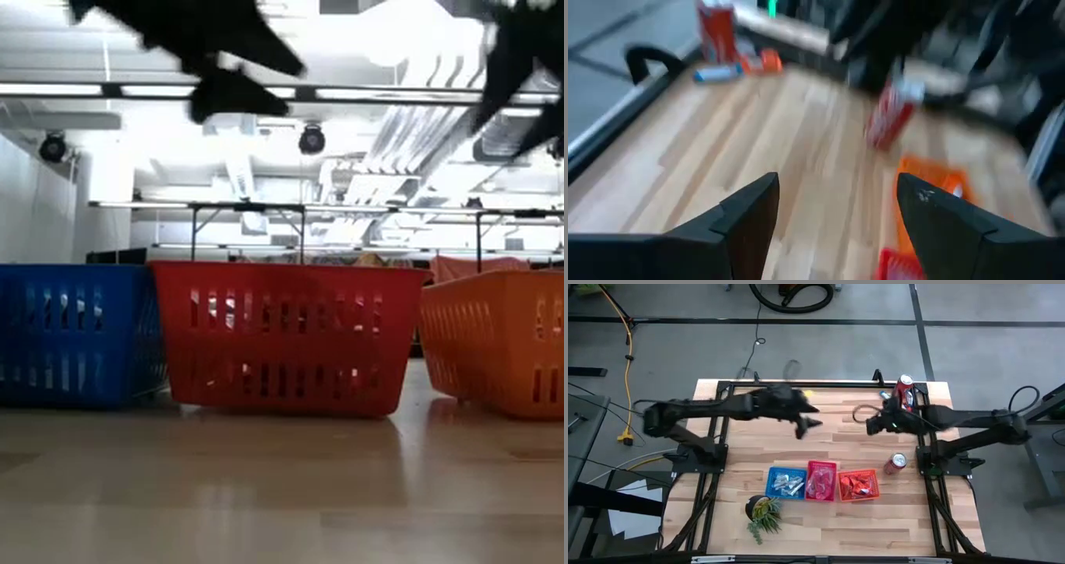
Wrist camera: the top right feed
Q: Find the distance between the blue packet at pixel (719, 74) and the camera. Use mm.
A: 484
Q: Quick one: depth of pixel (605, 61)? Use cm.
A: 162
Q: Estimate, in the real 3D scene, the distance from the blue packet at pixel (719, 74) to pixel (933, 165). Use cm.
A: 42
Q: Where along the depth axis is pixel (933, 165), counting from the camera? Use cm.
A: 41
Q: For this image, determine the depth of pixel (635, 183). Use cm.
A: 33
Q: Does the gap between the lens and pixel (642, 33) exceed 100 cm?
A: Yes.
